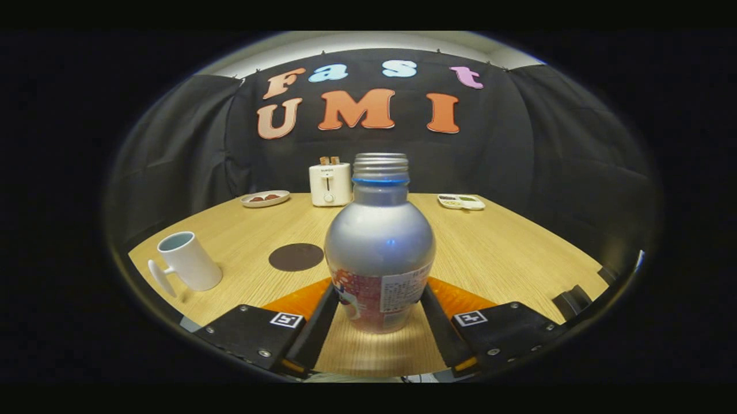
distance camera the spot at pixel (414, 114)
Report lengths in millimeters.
792 millimeters
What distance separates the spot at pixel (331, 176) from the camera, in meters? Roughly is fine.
0.64 meters
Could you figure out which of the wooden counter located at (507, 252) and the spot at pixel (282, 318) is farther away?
the wooden counter located at (507, 252)
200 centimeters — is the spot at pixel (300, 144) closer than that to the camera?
yes
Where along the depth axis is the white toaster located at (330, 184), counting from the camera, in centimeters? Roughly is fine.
65 centimeters
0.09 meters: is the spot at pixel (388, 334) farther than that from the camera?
yes
